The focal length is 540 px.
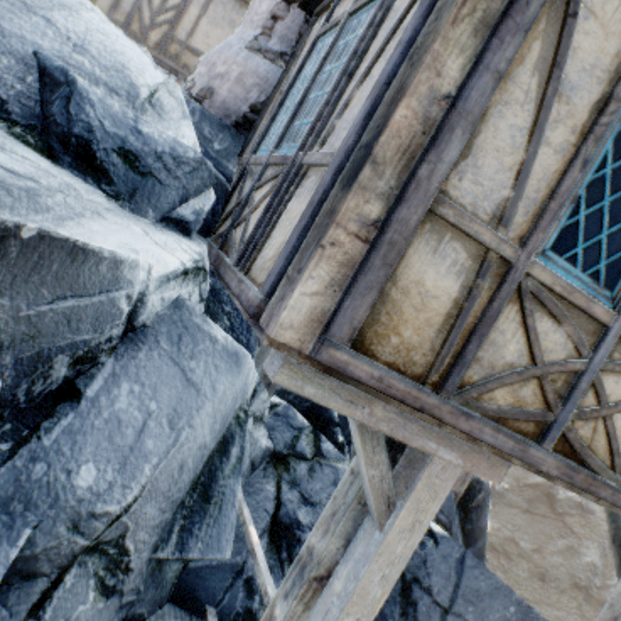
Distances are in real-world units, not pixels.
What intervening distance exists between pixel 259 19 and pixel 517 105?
4.58 meters

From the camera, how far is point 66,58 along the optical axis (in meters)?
4.14

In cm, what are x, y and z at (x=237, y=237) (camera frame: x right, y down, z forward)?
(-61, -62, 443)

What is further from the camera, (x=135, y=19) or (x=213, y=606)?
(x=135, y=19)

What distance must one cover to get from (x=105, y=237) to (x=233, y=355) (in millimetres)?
1666

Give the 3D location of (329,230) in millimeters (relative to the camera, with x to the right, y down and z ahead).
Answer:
(96, -416, 2740)

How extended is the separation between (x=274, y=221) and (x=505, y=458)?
2158 millimetres

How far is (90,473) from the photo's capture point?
3203mm

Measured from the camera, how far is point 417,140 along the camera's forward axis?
2.76 metres

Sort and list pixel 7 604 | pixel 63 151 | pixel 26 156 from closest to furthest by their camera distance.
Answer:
pixel 7 604
pixel 26 156
pixel 63 151

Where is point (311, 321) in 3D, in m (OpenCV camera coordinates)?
(0.00, 0.05, 2.84)

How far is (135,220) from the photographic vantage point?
390cm

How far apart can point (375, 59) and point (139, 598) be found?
4436 millimetres

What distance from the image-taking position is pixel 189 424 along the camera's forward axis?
3869 millimetres

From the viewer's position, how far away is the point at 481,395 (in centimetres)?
327

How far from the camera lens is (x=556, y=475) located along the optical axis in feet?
11.6

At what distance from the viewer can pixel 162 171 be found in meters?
4.30

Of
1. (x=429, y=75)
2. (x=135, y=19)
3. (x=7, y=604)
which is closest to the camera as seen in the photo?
(x=429, y=75)

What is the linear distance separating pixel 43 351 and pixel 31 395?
1.08 ft

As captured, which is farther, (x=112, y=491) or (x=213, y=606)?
(x=213, y=606)

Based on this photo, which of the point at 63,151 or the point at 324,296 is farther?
the point at 63,151

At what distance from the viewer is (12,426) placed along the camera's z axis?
3.00 m

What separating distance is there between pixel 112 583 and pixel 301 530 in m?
2.57
